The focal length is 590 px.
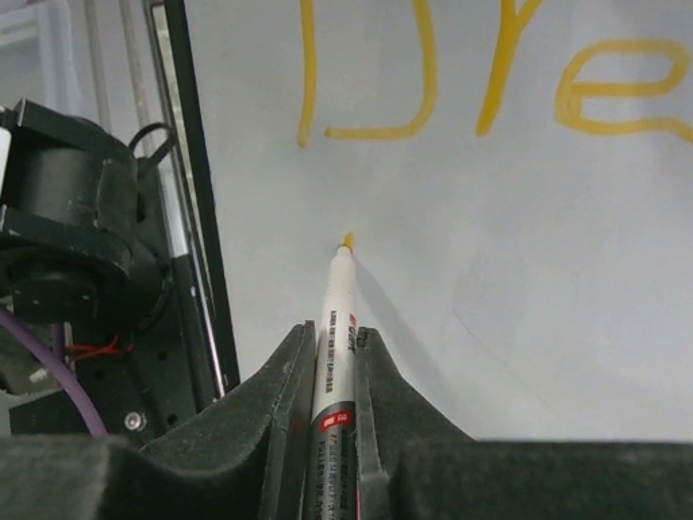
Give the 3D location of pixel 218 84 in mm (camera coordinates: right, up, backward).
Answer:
(-36, 49, -165)

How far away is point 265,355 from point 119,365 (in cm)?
17.4

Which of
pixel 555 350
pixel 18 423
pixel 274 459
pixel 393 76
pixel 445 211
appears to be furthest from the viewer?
pixel 18 423

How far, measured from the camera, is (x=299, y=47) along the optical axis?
0.155 meters

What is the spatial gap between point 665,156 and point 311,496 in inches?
4.93

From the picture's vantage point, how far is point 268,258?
0.198 meters

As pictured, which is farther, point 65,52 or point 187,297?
point 65,52

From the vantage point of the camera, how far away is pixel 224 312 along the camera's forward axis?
21.7 centimetres

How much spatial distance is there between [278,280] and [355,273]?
28mm

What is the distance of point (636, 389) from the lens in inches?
7.89

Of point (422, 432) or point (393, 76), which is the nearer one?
point (422, 432)

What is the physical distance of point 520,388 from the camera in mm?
211

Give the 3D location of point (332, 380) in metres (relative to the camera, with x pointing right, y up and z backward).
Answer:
(-0.003, -0.025, -0.120)

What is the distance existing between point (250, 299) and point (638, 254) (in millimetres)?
128

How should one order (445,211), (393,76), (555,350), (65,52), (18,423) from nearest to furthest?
(393,76)
(445,211)
(555,350)
(18,423)
(65,52)

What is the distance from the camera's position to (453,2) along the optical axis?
0.464 feet

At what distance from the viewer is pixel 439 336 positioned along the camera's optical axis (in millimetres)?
204

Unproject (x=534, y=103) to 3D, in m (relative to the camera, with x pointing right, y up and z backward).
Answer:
(0.049, 0.041, -0.151)

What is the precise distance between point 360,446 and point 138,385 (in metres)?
0.307

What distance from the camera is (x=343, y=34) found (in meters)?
0.150

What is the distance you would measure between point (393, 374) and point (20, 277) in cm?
21.2

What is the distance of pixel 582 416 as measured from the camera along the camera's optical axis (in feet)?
0.699

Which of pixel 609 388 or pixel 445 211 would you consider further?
pixel 609 388
